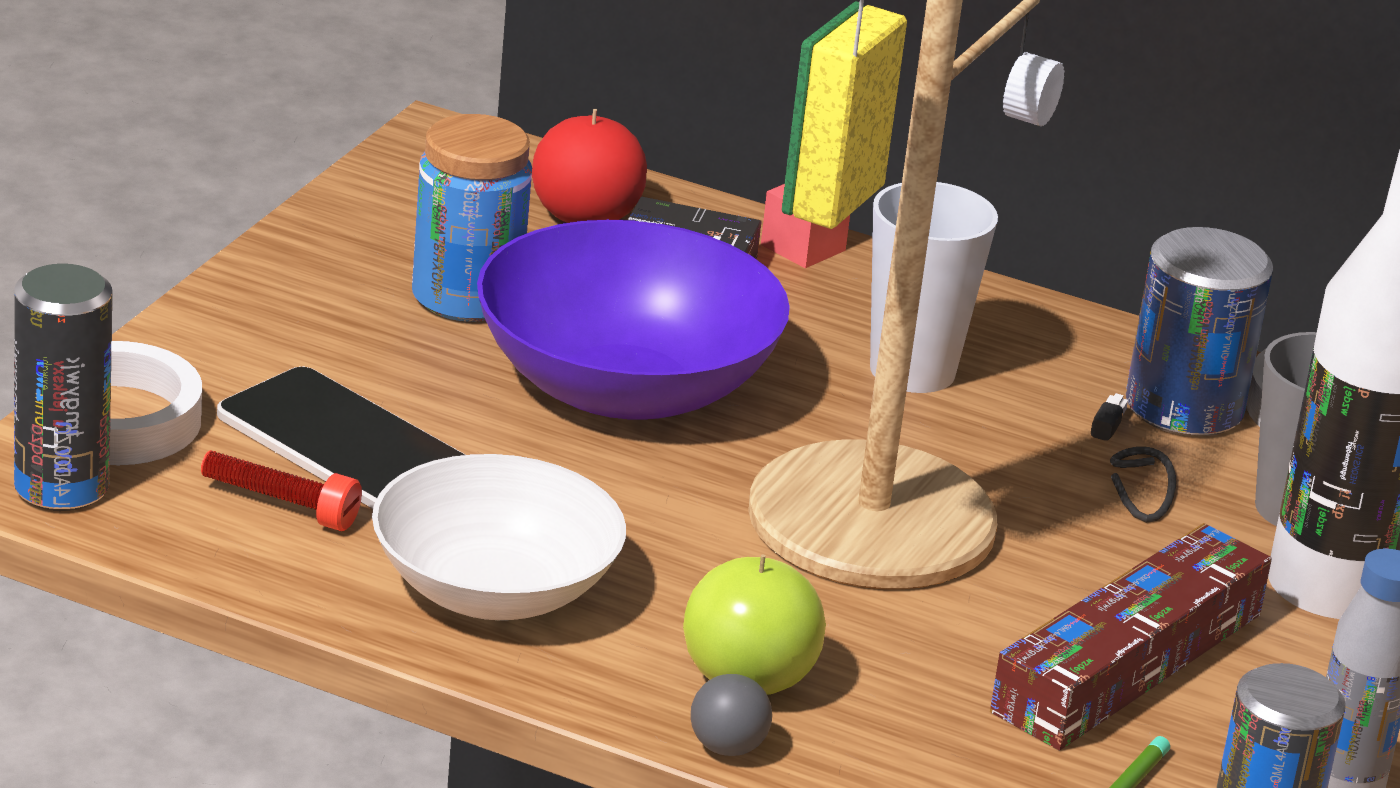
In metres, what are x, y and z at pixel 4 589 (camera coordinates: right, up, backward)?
(-0.665, -0.187, -3.574)

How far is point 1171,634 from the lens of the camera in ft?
6.687

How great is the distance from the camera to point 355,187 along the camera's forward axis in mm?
2460

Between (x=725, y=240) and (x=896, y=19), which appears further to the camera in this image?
(x=725, y=240)

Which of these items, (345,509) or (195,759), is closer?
(345,509)

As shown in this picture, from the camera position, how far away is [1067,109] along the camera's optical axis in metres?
2.547

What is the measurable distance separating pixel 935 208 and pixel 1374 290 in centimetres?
35.3

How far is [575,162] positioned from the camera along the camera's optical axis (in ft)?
7.875

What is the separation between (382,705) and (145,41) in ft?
8.938

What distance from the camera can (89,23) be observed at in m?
4.644

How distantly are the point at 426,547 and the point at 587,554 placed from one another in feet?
0.295

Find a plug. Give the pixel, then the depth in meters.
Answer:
(1108, 417), 2.269 meters

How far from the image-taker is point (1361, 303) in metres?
2.037

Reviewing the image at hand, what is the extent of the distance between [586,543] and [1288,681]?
43.9 centimetres

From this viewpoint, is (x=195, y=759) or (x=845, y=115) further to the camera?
(x=195, y=759)

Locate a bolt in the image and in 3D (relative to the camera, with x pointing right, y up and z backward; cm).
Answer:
(321,497), at (-21.2, -5.8, -209.1)

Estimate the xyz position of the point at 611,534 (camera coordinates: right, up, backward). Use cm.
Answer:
(-4.9, -7.8, -206.8)

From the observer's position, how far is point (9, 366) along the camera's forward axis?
3.925 metres

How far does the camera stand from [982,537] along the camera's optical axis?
2138mm
